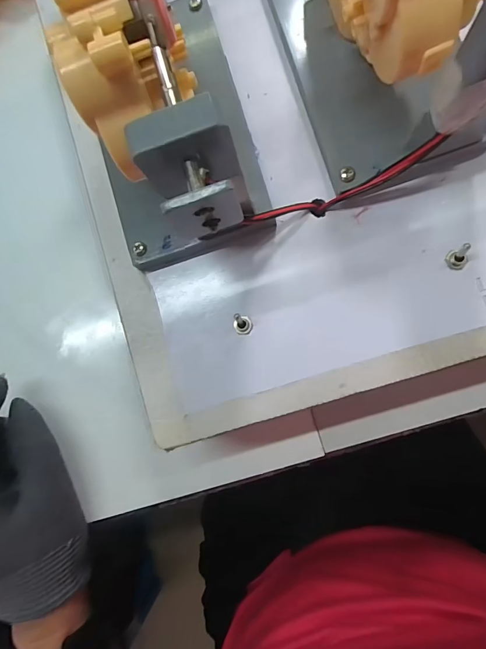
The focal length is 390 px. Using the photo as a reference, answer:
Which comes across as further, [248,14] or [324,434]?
[324,434]

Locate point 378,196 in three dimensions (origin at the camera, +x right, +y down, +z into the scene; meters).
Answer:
(0.061, -0.057, 0.174)

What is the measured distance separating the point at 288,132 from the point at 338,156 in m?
0.030

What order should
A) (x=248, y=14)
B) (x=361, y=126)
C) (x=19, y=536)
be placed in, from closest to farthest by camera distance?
(x=361, y=126) → (x=248, y=14) → (x=19, y=536)

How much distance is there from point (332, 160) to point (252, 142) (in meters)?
0.040

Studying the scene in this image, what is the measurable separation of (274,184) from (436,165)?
0.235 feet

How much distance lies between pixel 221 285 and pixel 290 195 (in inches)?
2.07

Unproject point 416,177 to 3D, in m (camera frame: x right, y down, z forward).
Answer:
(0.077, -0.065, 0.172)

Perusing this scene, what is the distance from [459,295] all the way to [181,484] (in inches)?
7.66

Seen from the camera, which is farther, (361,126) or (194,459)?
(194,459)

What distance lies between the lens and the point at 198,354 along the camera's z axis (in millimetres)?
179

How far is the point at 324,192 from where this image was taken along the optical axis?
17.9cm

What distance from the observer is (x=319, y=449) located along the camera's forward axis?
0.775ft

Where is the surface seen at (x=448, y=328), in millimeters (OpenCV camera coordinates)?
(88, 2, 166)

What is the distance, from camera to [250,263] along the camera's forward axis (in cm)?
18.1

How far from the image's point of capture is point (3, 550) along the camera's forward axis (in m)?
0.210

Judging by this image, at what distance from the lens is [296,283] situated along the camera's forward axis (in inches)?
7.00

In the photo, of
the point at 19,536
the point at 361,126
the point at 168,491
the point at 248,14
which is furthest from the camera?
the point at 168,491

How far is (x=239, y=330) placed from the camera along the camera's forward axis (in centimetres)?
17.7

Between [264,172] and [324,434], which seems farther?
[324,434]

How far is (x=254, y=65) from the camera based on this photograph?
18.8cm

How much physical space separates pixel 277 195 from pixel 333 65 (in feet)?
0.192

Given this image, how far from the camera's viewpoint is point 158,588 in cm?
90.3
